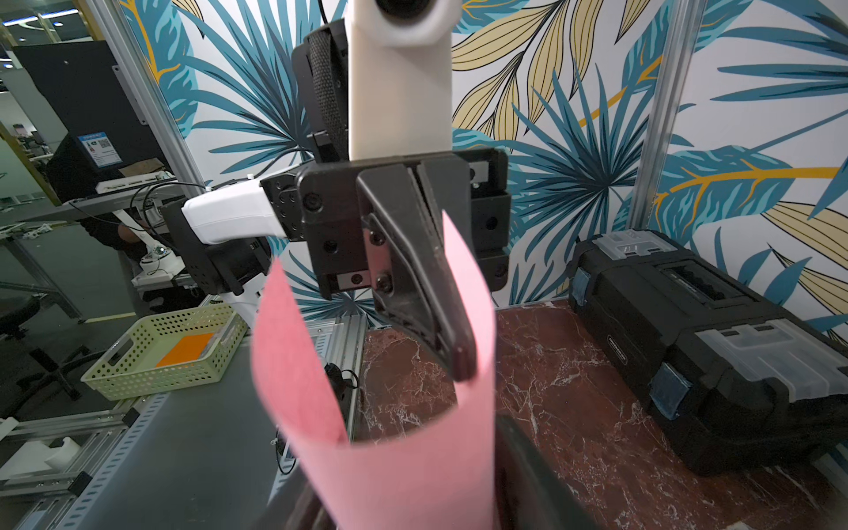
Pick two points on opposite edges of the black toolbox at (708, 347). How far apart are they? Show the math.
Physical span ≈ 25.5 cm
Opposite edges: (660, 426), (746, 287)
Apparent span = √((746 − 660)² + (426 − 287)²) = 163 px
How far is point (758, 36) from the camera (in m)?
0.457
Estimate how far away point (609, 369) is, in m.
0.612
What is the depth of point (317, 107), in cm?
20.3
